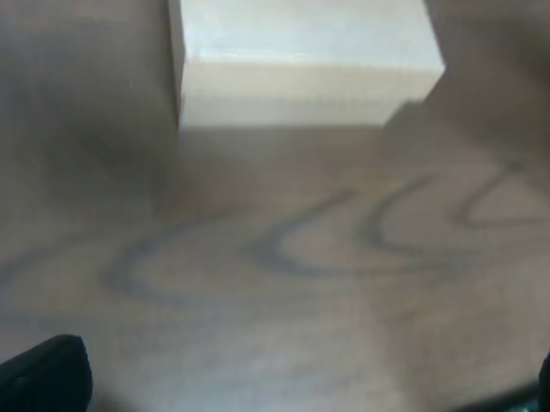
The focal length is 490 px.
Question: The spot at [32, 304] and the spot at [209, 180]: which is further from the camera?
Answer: the spot at [209, 180]

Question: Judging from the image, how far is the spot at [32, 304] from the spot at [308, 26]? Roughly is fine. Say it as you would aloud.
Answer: twenty-seven centimetres

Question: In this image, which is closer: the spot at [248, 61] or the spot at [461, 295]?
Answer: the spot at [248, 61]

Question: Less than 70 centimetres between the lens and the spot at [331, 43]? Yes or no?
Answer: yes

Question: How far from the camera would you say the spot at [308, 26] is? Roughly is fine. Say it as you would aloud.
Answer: thirty-four centimetres

